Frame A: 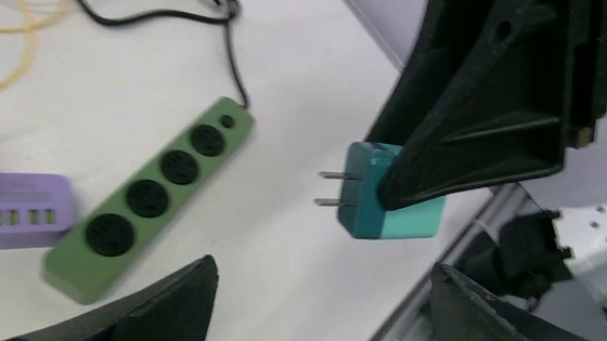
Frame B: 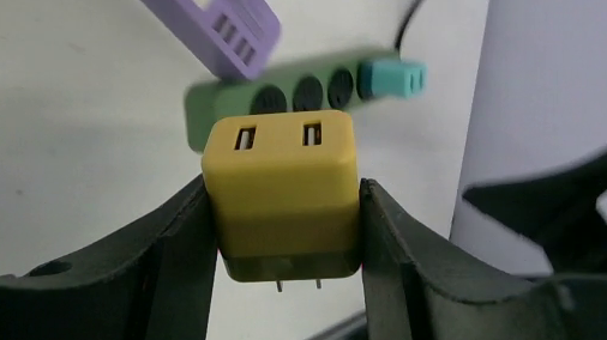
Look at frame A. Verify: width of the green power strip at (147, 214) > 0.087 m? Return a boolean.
False
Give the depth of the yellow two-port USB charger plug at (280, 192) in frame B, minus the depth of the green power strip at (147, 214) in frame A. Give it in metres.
-0.24
